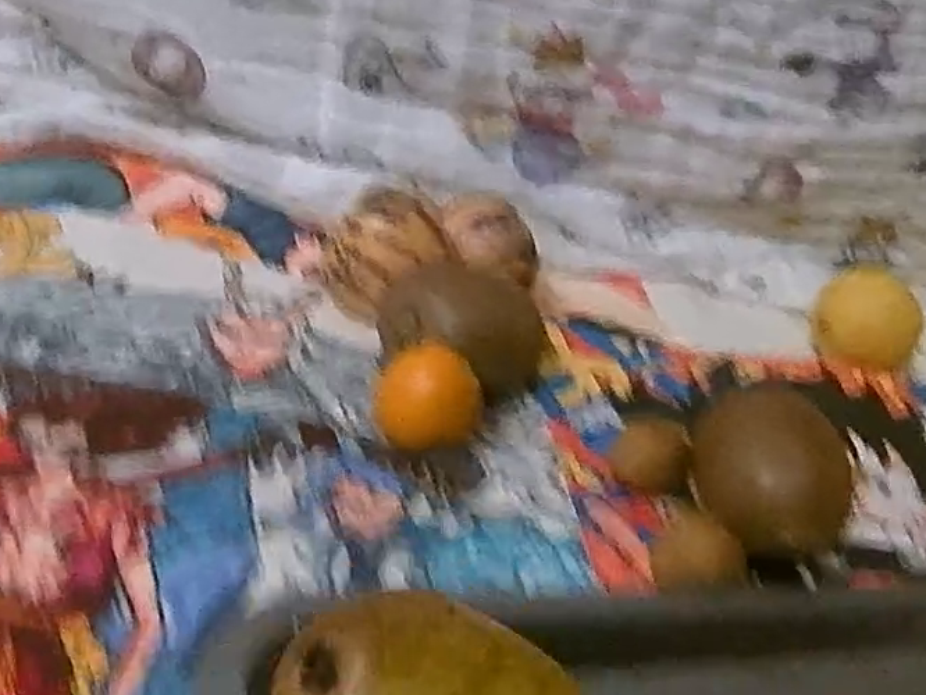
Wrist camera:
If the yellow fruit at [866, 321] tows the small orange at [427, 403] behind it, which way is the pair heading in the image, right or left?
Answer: Right.
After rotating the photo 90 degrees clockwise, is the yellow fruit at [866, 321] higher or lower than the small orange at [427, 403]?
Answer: Lower.
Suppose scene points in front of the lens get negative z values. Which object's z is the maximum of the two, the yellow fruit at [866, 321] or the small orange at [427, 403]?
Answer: The small orange.
